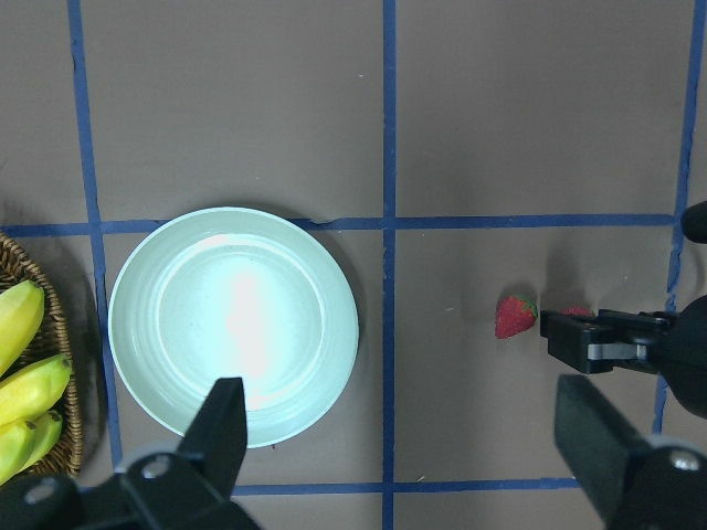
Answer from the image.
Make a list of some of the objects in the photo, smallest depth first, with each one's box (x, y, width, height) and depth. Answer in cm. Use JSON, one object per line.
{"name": "yellow banana", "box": [0, 280, 44, 95], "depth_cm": 36.9}
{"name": "yellow banana", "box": [0, 420, 36, 65], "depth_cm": 36.9}
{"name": "yellow banana", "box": [0, 353, 72, 72], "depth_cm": 37.3}
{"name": "yellow banana", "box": [18, 410, 45, 63], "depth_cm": 39.6}
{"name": "brown wicker basket", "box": [0, 232, 84, 245], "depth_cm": 40.3}
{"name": "red strawberry", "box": [495, 296, 42, 43], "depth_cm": 42.1}
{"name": "light green plate", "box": [108, 208, 250, 239], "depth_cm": 42.4}

